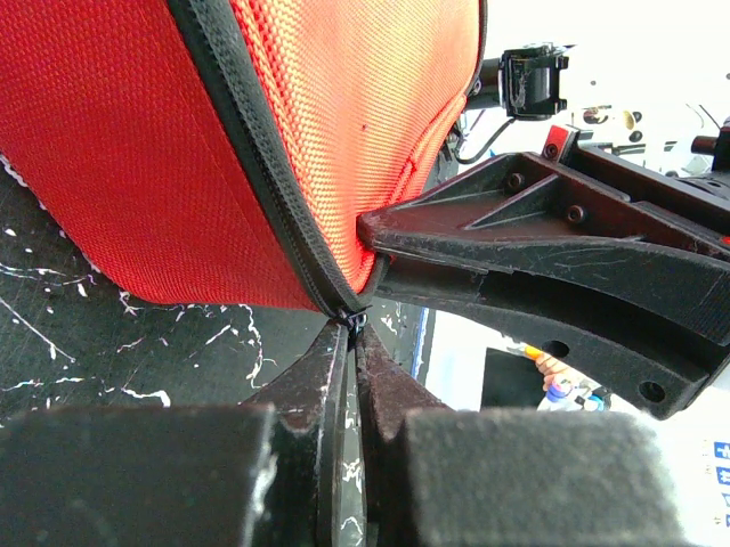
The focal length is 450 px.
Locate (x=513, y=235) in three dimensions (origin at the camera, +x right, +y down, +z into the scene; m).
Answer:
(0.054, -0.014, 0.155)

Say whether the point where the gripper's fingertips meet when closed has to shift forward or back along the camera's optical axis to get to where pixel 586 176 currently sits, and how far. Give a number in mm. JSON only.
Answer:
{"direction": "forward", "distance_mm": 36}

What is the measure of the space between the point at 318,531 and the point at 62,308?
0.386 ft

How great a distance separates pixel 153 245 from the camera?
0.435 ft

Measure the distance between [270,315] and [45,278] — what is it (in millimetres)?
122

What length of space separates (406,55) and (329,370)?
0.13 meters

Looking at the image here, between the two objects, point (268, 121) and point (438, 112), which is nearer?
point (268, 121)

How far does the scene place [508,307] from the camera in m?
0.16

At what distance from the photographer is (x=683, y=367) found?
5.74 inches

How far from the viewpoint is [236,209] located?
11.0cm

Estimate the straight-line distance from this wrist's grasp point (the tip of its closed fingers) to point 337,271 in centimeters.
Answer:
4.0

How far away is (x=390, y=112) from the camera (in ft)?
0.55

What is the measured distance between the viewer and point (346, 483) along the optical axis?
13.45 inches

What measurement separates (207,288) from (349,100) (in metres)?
0.07

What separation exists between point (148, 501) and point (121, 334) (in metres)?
0.15

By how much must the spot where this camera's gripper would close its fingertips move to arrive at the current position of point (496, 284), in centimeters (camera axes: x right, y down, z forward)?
(5.3, -1.6, 1.4)

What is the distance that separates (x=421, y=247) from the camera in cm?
15.2

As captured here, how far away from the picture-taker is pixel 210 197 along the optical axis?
110 millimetres

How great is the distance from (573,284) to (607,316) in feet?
0.05

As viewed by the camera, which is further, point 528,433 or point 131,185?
point 131,185

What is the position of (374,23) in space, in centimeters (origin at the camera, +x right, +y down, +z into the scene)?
(0.6, -8.4, 14.7)

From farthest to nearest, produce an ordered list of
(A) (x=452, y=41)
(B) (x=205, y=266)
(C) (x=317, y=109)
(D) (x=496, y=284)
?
1. (A) (x=452, y=41)
2. (D) (x=496, y=284)
3. (B) (x=205, y=266)
4. (C) (x=317, y=109)

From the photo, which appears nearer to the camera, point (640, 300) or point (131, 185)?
point (131, 185)

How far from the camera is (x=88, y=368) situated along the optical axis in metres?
0.15

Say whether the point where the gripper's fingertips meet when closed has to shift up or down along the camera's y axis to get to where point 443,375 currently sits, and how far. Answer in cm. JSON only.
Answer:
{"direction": "down", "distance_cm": 11.8}

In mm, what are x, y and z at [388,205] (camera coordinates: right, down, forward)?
(12, -27, 169)

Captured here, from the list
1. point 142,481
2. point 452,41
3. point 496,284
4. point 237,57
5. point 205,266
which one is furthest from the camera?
point 452,41
